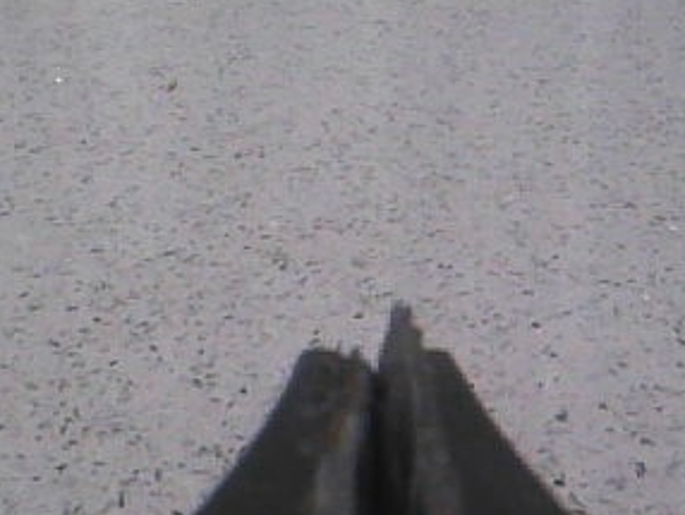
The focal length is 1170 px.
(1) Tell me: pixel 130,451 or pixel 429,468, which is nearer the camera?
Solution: Pixel 429,468.
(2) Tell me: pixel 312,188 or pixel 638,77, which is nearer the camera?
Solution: Pixel 312,188.
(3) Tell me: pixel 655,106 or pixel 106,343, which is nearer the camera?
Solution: Pixel 106,343.
